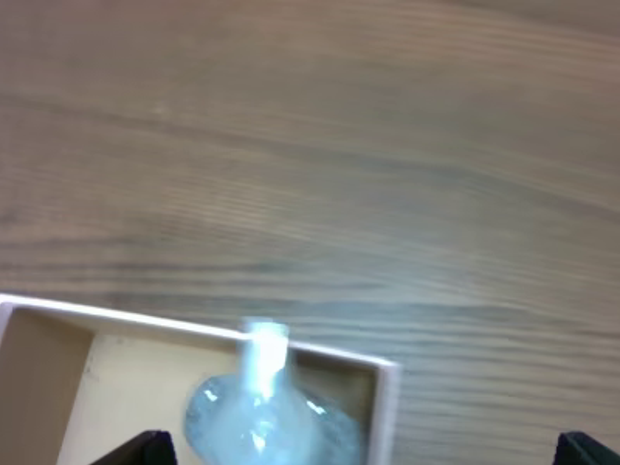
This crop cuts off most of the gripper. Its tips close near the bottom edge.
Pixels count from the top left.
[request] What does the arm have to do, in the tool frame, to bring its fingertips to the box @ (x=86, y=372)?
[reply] left by 17.6 cm; down by 12.0 cm; forward by 19.6 cm
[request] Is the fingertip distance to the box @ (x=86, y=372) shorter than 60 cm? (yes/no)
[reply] yes
